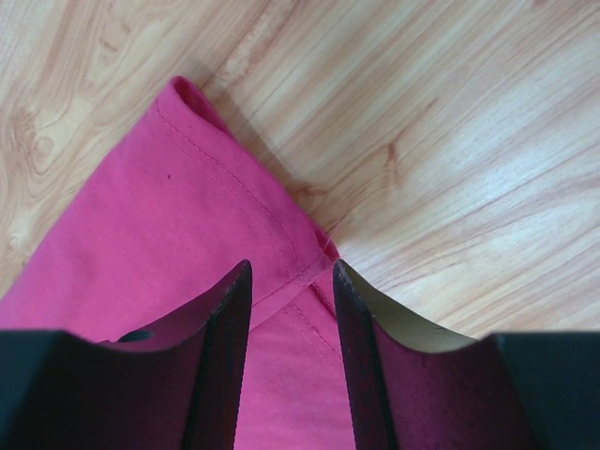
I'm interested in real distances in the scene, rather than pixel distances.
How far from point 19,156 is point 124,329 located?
114mm

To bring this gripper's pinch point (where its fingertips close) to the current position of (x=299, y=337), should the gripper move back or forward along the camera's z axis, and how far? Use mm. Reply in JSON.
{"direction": "forward", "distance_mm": 35}

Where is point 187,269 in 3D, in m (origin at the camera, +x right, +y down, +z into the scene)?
(-0.056, 0.024, 0.188)

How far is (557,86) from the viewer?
0.123 metres

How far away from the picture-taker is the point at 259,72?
0.485 feet

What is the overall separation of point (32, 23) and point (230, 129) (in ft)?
0.354

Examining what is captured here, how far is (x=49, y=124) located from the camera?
0.184 metres

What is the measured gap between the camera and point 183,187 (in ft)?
0.545

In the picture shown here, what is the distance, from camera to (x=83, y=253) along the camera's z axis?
198mm

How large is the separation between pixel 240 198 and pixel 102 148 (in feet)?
0.261

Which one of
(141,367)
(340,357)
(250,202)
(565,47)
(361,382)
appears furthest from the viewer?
(340,357)

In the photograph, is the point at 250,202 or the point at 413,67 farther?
the point at 250,202

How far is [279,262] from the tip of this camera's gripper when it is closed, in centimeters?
2.0

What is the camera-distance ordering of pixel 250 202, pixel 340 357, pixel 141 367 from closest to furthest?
1. pixel 141 367
2. pixel 250 202
3. pixel 340 357

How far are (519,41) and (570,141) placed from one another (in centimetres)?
3.9

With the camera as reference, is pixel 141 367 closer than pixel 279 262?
Yes

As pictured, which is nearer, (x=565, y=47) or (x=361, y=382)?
(x=361, y=382)

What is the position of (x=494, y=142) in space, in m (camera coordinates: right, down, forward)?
(0.074, -0.030, 0.134)

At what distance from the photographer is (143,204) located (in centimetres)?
17.7

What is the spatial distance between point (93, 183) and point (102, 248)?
39 mm

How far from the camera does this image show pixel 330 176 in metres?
0.154

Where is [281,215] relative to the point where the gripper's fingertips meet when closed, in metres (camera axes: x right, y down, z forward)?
(-0.005, -0.024, 0.009)

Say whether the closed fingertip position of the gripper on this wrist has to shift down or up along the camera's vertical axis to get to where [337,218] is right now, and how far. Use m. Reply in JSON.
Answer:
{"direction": "up", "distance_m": 0.022}

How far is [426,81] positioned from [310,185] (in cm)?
6.0

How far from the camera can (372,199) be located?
153mm

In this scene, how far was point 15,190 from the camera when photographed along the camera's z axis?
205 mm

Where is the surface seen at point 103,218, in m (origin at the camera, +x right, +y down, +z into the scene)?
(-0.099, -0.002, 0.185)
